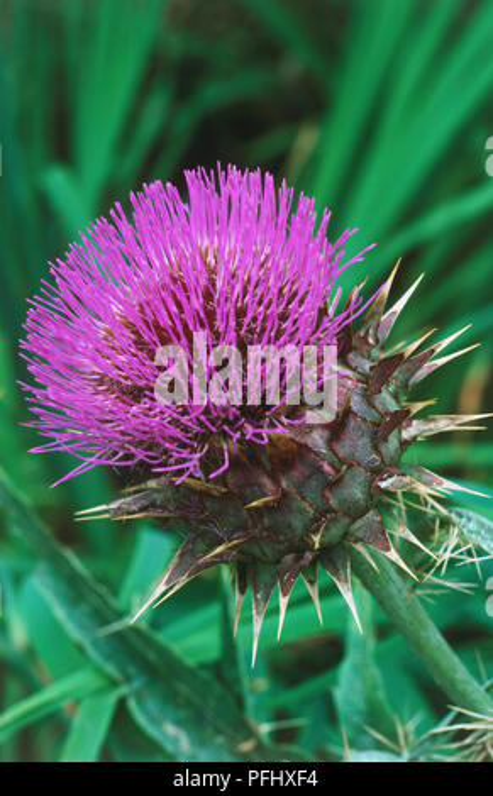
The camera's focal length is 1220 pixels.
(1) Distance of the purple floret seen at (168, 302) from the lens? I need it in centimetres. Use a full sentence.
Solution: In this image, the depth of the purple floret seen at (168, 302) is roughly 15.3 cm.
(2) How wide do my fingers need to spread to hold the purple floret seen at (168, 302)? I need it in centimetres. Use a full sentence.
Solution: To grasp the purple floret seen at (168, 302), the gripper must open about 4.8 cm.
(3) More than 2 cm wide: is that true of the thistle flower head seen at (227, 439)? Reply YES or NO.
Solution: YES
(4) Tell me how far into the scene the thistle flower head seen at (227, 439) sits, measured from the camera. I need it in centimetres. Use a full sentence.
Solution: The estimated depth of the thistle flower head seen at (227, 439) from the camera is 15.2 cm.
